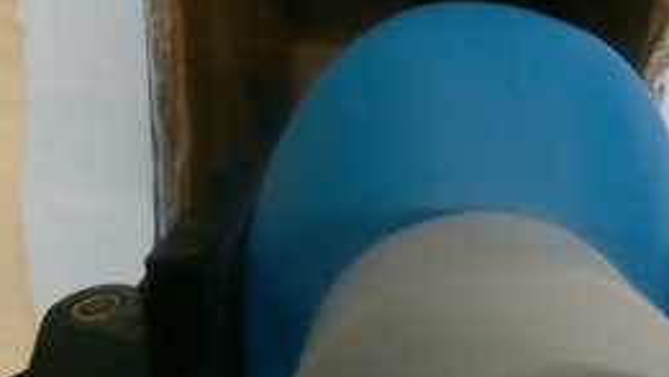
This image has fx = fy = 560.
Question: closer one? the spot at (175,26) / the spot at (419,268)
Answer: The spot at (419,268).

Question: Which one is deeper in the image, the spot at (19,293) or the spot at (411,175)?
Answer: The spot at (19,293).

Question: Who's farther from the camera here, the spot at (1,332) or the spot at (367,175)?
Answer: The spot at (1,332).

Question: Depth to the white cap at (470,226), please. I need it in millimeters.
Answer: ~62 millimetres.

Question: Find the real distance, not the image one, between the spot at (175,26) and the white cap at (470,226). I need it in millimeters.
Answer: ~74 millimetres.

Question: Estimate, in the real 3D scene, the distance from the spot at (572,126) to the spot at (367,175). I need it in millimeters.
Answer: ~28 millimetres.

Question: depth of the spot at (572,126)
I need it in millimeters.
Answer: ~71 millimetres.

